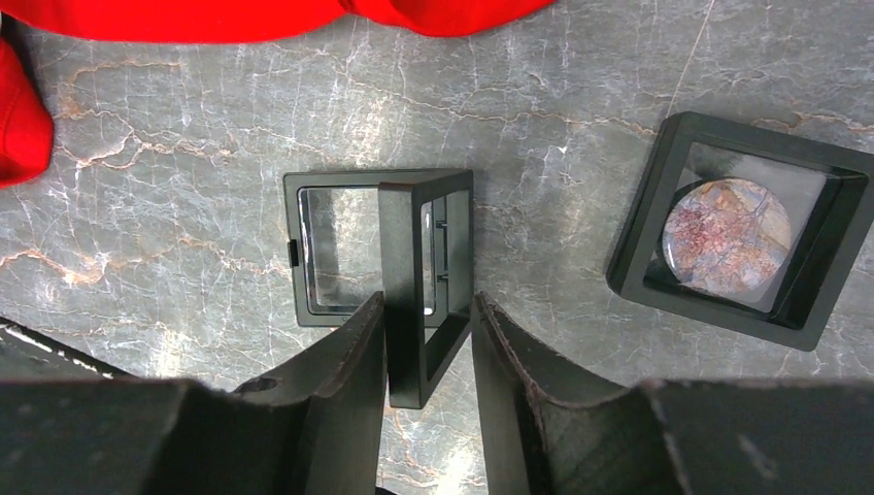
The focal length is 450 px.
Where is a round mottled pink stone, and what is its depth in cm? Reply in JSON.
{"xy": [727, 236], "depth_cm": 16.2}
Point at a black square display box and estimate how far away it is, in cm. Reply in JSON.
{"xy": [784, 162], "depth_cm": 15.9}
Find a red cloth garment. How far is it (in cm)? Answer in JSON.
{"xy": [153, 21], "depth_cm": 19.9}
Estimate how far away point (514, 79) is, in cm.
17.7
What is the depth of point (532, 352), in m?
0.092
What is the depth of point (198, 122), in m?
0.208
